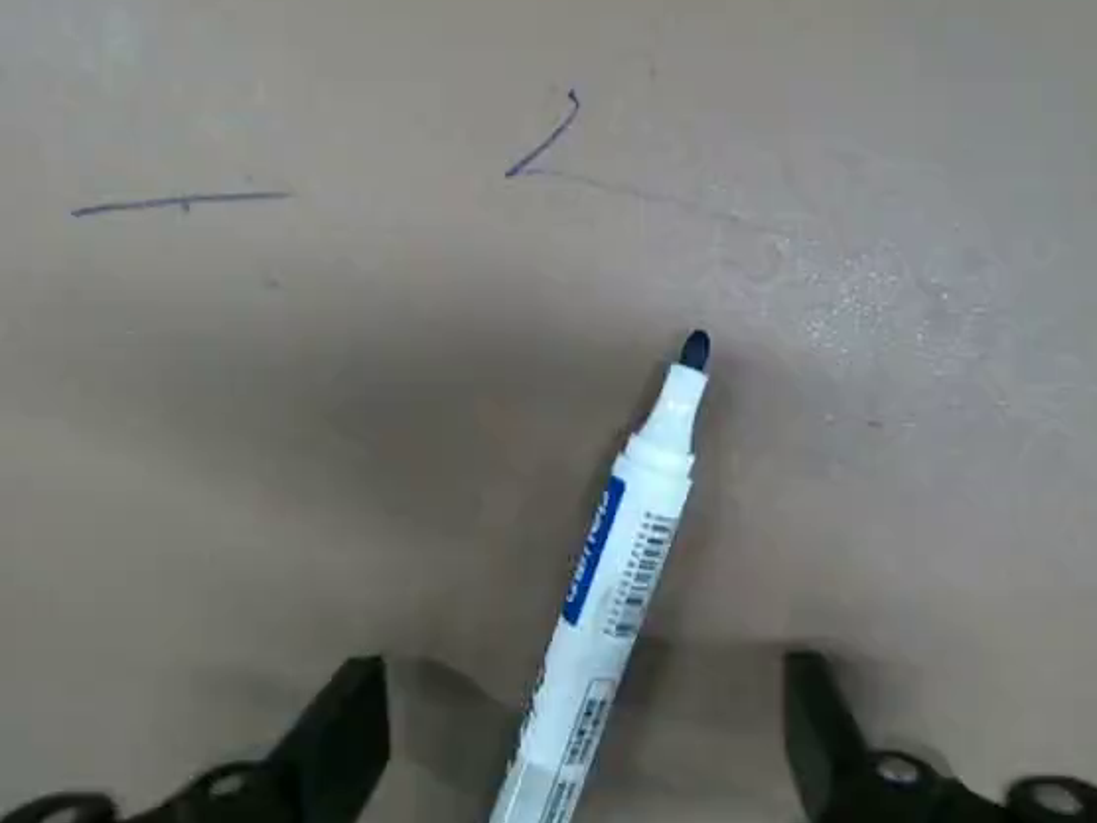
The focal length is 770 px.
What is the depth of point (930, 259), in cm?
14.3
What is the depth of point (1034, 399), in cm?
14.3
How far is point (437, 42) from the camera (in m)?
0.148
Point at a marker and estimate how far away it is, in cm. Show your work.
Location: (612, 585)
Edges: (566, 593), (643, 620)
Apparent size = √((643 - 566)² + (620 - 593)²) = 82 px
True size ≈ 1.5 cm
Distance = focal length · true size / apparent size = 770 · 1.5 / 82 = 14.1 cm
